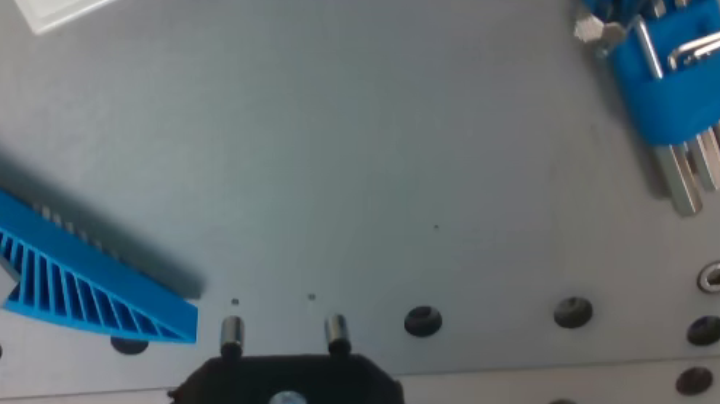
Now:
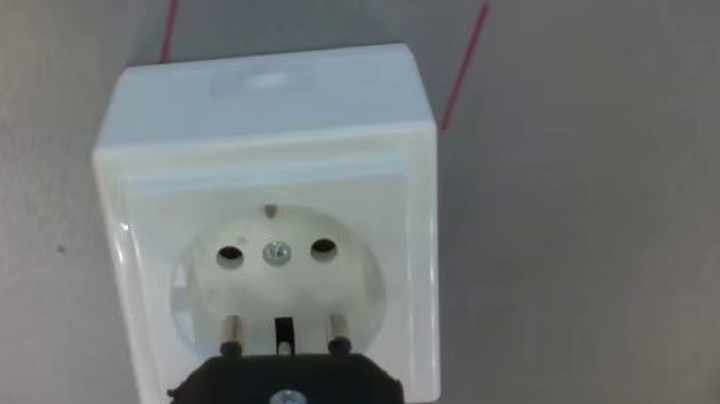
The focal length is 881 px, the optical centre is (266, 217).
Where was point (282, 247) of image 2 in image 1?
out of view
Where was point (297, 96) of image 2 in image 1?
out of view
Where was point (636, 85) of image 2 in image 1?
out of view
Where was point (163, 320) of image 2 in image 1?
out of view
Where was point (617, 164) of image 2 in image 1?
out of view
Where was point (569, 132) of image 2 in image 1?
out of view
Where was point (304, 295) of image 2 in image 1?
out of view
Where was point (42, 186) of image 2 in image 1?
out of view
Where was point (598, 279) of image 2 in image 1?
out of view
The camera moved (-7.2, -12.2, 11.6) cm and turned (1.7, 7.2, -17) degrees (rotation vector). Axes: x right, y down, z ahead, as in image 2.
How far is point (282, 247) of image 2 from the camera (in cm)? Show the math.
In image 1: out of view, so can't triangulate
Depth by eye: about 17.7 cm
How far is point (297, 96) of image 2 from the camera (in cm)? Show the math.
In image 1: out of view, so can't triangulate
Depth by eye: about 16.8 cm
